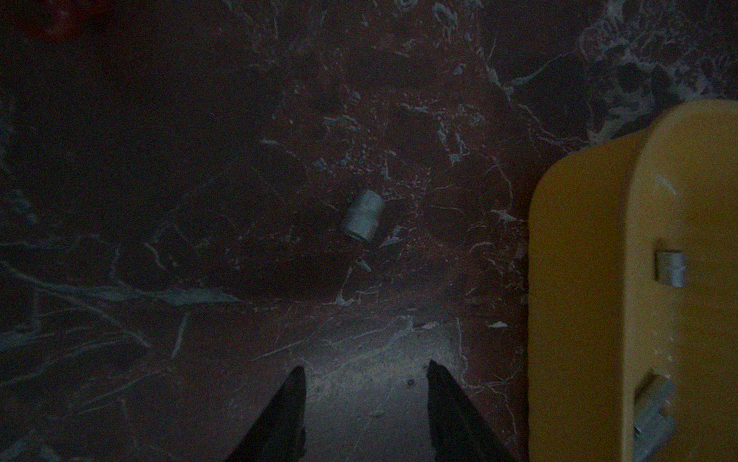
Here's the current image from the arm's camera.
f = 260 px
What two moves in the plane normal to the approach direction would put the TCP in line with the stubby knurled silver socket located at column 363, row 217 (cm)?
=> About 0.3 centimeters to the left and 3.5 centimeters up.
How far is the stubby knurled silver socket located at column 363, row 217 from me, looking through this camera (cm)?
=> The stubby knurled silver socket located at column 363, row 217 sits about 13.0 centimeters away.
